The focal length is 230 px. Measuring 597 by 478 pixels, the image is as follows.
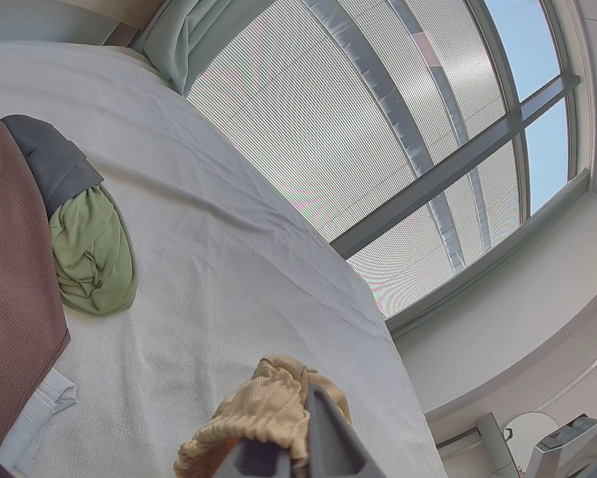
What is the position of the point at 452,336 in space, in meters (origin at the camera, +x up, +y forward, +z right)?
(-0.792, 1.640, 1.308)

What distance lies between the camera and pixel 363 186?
138.1 centimetres

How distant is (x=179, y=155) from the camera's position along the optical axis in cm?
51.5

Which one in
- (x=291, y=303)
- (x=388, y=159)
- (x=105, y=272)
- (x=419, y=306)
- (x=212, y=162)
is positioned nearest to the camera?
(x=105, y=272)

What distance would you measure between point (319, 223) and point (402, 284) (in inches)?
35.56

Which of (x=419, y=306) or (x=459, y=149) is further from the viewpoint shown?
(x=419, y=306)

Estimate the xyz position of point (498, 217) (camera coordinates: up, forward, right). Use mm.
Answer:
(221, 1588, 1660)

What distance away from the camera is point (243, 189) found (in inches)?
29.18

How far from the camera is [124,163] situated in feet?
1.028

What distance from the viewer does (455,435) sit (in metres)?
1.425

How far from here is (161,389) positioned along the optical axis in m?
0.179

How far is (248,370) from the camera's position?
0.289 metres

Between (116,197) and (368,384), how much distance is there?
0.720m

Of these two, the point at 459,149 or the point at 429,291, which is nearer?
the point at 459,149

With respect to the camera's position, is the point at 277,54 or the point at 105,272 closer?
the point at 105,272

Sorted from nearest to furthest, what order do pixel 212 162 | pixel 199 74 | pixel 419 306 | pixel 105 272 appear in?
1. pixel 105 272
2. pixel 212 162
3. pixel 199 74
4. pixel 419 306

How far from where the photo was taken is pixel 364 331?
2.848 ft

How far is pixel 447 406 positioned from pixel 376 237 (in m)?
1.526

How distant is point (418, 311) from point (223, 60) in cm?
217.1

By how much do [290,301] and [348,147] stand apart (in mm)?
990

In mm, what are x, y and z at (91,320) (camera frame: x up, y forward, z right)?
(-73, 165, -197)

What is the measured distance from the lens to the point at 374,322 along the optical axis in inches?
44.19

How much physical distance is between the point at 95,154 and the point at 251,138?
0.904 m
